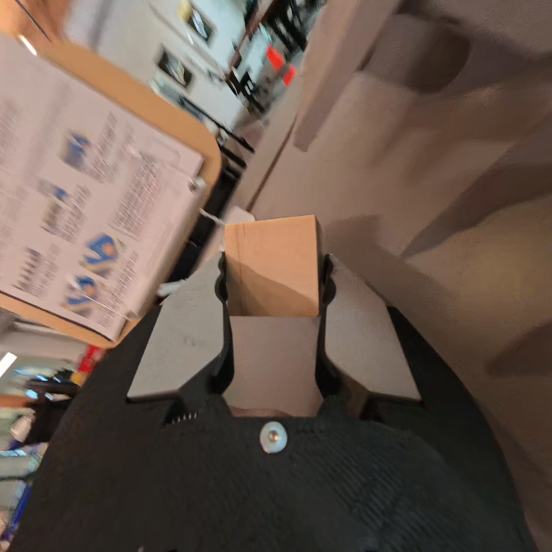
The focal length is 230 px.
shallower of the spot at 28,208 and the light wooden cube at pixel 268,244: light wooden cube at pixel 268,244
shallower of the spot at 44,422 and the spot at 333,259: spot at 333,259
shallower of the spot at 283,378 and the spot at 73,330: spot at 283,378
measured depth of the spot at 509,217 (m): 0.122
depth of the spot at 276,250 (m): 0.119
